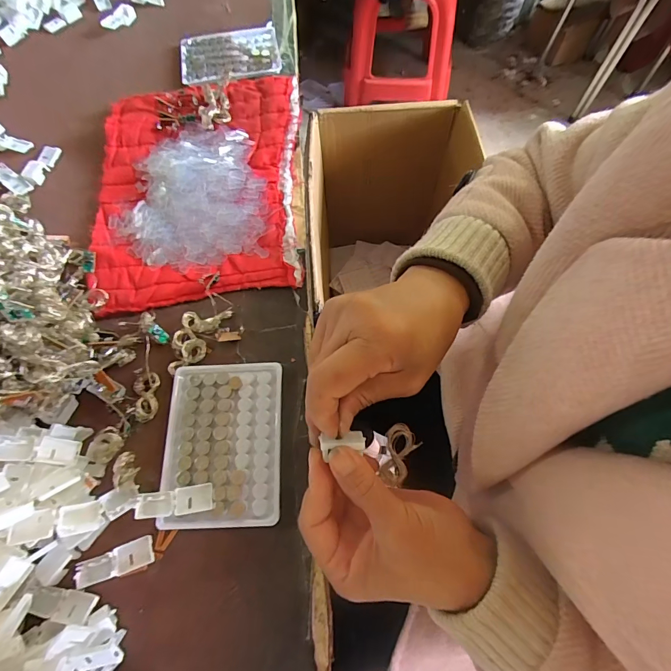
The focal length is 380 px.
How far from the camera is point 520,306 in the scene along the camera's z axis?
23.9cm

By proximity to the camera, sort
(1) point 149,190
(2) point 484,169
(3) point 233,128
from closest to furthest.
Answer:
(2) point 484,169 → (1) point 149,190 → (3) point 233,128

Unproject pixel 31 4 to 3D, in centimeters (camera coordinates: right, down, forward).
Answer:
(-44.7, -48.7, 55.3)

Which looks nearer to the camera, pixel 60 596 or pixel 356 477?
pixel 356 477

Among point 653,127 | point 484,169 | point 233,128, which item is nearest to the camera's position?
point 653,127

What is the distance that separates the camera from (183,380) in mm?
337

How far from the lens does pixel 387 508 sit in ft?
0.696

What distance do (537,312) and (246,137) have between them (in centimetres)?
38.6

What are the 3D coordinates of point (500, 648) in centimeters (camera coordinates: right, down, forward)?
(9.3, 17.7, 21.2)

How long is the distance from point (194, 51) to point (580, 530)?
2.190 feet

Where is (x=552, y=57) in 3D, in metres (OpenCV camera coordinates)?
(0.859, -1.101, 1.486)

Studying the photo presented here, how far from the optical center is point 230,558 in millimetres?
289

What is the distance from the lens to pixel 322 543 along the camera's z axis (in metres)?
0.220

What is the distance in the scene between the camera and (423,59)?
1.688 metres

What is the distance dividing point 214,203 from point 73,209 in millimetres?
165

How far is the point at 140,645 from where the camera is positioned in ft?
0.880

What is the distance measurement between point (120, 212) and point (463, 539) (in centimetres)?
44.4

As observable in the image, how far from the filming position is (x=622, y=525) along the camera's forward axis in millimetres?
177

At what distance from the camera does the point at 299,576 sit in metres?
0.290

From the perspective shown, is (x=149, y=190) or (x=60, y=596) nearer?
(x=60, y=596)

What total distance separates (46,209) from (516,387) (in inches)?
20.01

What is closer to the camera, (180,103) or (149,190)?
(149,190)

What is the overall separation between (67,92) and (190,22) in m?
0.213
